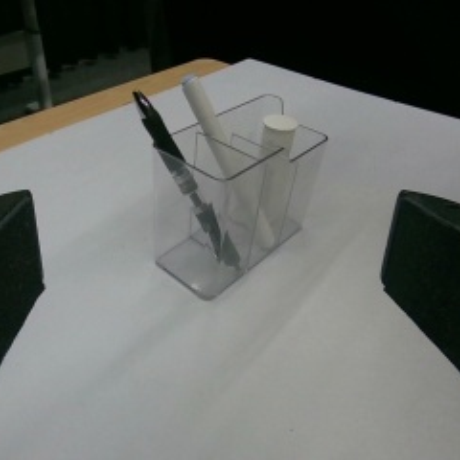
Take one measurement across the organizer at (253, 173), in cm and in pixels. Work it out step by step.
Real size ~ 15.0 cm
Edges: (154, 248), (305, 127)
Size in pixels = sqrt((305 - 154)**2 + (248 - 127)**2) = 193 px
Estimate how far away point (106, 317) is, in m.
0.284
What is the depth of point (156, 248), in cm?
31.3
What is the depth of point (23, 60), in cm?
174.6
